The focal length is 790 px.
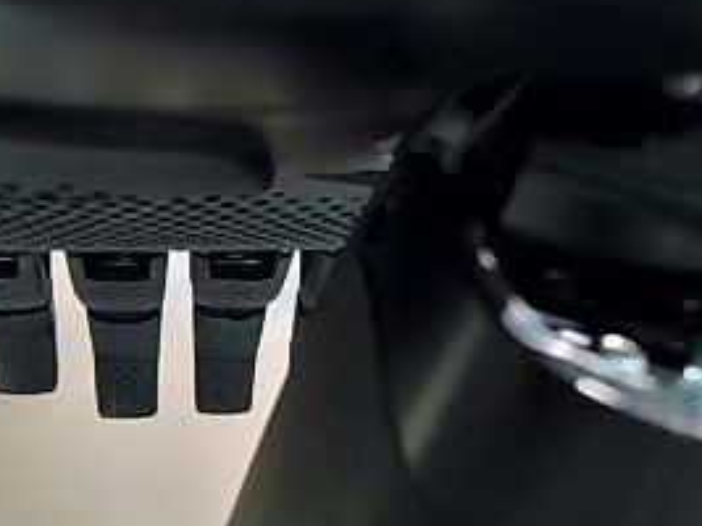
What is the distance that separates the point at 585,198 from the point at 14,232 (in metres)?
0.058

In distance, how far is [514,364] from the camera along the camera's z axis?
61 mm

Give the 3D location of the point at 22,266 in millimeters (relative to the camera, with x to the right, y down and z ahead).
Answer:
(-52, 0, 121)

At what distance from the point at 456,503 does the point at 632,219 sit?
2.6cm

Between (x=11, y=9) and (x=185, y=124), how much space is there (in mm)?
16

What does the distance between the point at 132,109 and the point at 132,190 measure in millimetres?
13

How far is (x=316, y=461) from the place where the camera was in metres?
0.071

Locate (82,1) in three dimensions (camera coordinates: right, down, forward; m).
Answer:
(-0.018, -0.017, 0.052)

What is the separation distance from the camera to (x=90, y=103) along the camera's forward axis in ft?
0.194

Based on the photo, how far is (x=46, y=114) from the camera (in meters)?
0.059

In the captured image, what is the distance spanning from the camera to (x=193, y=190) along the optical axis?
0.239 ft

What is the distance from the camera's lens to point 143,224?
8.6 centimetres

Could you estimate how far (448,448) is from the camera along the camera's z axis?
63 mm

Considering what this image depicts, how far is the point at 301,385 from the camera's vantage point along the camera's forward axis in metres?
0.074

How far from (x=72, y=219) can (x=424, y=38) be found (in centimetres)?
4.3

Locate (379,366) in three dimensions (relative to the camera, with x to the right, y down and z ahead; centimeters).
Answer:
(0.2, 0.9, 6.7)

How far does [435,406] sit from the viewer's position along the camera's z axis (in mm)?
64
